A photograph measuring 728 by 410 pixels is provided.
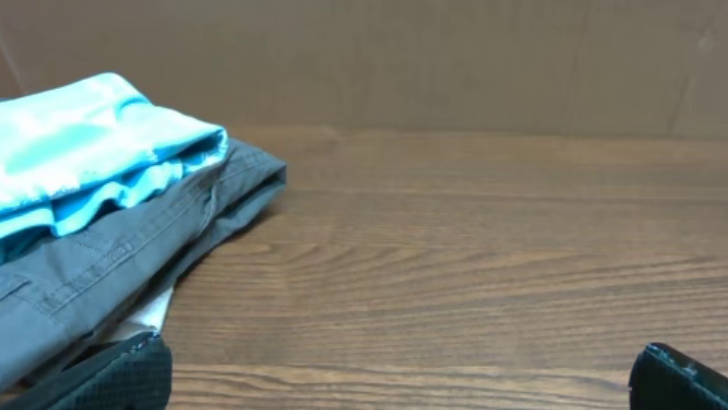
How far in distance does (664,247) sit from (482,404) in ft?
0.797

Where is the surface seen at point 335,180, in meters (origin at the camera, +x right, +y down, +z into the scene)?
(-0.028, -0.025, 0.502)

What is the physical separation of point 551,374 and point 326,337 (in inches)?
5.70

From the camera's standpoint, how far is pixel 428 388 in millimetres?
291

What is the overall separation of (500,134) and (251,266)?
365 mm

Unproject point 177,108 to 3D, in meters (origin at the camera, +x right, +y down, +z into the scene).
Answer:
(-0.229, -0.119, 0.620)

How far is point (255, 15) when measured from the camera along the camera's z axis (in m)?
0.550

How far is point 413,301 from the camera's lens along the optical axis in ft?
1.158

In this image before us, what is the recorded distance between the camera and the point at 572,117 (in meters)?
0.594

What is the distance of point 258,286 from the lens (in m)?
0.369

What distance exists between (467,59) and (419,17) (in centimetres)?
7.5

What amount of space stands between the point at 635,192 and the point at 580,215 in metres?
0.087

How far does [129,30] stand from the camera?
56.9 cm

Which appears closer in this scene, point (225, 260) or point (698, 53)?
point (225, 260)

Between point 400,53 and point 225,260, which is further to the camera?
point 400,53

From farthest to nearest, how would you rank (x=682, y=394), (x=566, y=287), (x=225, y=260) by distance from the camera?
(x=225, y=260), (x=566, y=287), (x=682, y=394)

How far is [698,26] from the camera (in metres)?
0.522

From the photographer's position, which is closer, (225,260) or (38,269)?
(38,269)

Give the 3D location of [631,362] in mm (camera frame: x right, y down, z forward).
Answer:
(172, 102, 302)

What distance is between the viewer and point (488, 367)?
0.991 feet

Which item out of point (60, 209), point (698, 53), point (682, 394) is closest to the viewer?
point (682, 394)

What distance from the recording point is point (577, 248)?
0.403 meters

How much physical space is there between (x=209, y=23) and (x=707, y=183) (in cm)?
58.2
